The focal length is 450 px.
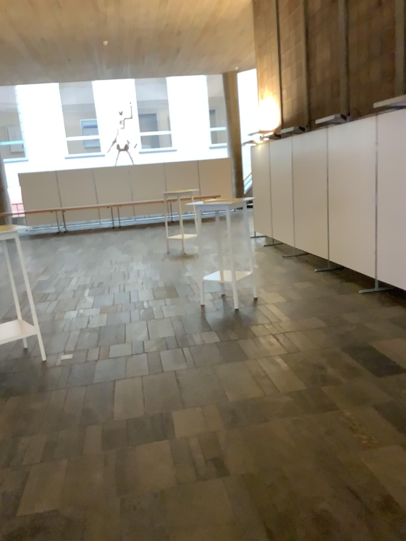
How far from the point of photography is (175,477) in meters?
2.27

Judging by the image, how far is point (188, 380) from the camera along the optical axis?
3.32 metres

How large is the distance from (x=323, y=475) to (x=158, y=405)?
1.19 meters

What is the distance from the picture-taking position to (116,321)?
4.77 meters

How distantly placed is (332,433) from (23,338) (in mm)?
2739

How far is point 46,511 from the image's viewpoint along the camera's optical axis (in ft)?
6.94

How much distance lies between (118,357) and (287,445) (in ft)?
6.09

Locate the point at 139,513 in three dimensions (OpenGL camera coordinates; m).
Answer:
(-0.29, -1.12, -2.04)

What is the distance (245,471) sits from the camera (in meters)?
2.27

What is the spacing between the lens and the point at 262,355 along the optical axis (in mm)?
3650

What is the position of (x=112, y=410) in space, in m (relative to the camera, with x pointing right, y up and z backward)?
(-0.61, -0.94, -2.97)

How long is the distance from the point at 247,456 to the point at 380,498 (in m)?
0.68

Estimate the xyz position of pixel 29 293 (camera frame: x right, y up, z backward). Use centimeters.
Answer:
(-161, -23, -414)

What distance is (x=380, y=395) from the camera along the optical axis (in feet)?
9.43

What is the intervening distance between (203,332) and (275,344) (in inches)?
30.4

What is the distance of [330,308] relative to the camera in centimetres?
458

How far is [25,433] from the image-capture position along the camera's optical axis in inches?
110

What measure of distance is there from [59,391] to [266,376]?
5.04 feet
